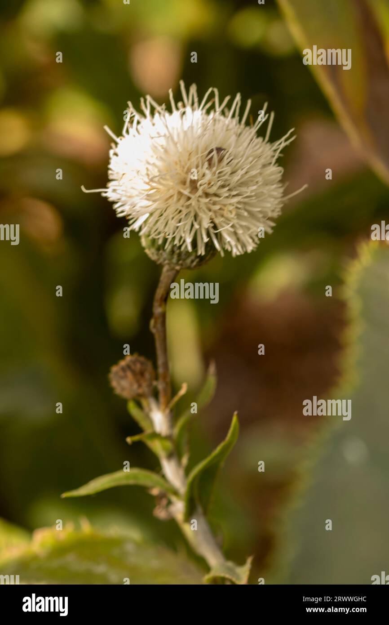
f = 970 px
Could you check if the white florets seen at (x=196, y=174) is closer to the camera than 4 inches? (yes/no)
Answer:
no
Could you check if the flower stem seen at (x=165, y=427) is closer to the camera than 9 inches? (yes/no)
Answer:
yes
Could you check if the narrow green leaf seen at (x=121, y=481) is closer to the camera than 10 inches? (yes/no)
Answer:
yes
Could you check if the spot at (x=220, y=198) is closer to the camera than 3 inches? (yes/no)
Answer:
no
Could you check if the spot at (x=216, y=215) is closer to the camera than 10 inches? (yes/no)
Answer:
yes
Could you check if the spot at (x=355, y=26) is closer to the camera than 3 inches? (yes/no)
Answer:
no
